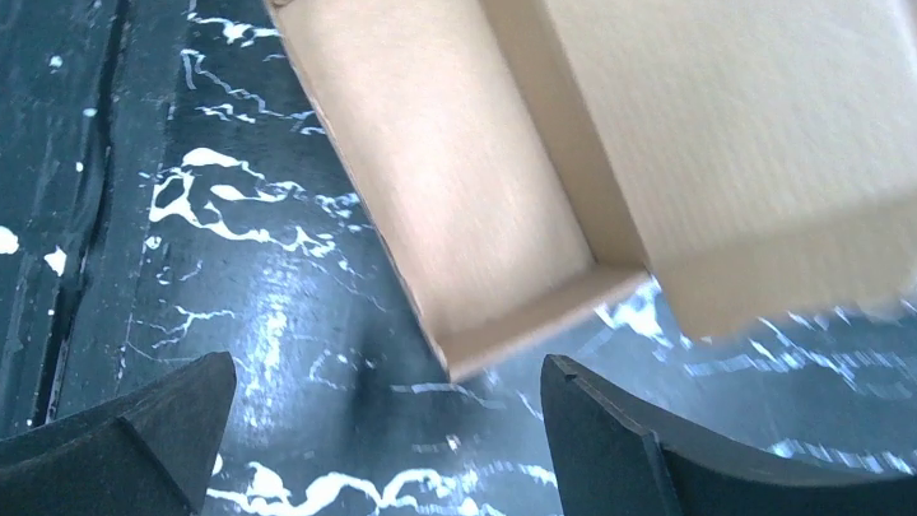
if the hand moves 9 centimetres straight ahead, does it still fall short of the paper box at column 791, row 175
Answer: No
Does the end effector need a leftward or rightward shift to align with the paper box?
Answer: Right
